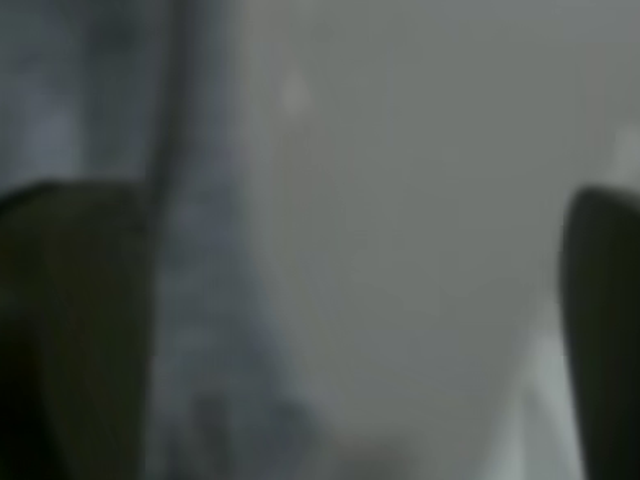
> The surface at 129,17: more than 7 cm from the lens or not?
Yes.
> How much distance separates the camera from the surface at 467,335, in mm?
About 168 mm.
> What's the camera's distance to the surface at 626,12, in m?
About 0.160 m.
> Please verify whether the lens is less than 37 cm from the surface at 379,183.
Yes.
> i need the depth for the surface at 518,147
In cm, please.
About 16.5 cm.
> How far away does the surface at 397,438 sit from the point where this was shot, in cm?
About 17.2 cm.
